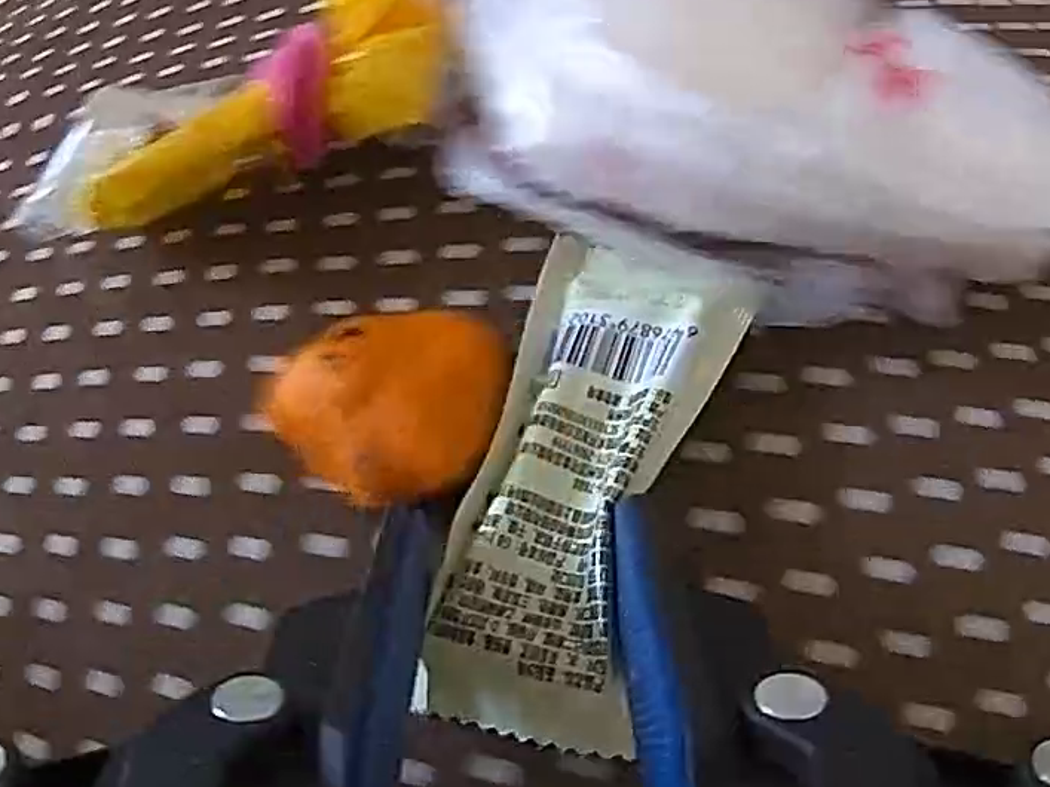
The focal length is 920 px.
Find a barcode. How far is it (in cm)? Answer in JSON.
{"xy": [620, 346], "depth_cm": 13.7}
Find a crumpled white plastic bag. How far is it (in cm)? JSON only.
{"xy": [781, 122], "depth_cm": 12.6}
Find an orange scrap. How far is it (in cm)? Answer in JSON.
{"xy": [388, 412], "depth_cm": 13.3}
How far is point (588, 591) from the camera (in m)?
0.12
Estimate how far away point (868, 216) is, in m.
0.13
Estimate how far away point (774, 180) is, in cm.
12.8
